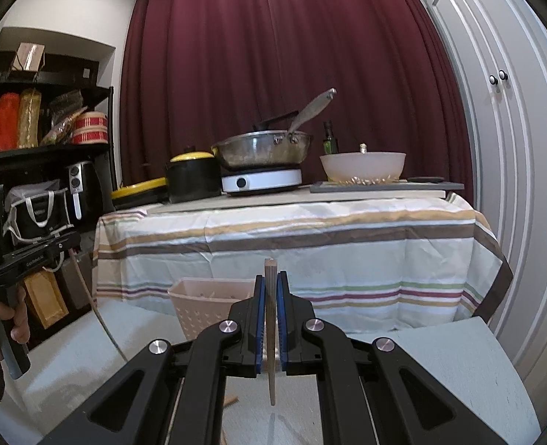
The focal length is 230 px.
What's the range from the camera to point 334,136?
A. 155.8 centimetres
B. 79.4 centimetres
B

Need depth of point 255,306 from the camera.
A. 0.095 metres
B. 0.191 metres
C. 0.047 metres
A

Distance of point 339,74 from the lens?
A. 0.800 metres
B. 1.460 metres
A

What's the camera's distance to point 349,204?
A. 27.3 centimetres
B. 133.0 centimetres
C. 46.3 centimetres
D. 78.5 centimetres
C

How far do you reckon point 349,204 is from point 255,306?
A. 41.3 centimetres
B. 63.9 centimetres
A

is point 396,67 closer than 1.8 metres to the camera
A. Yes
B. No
A

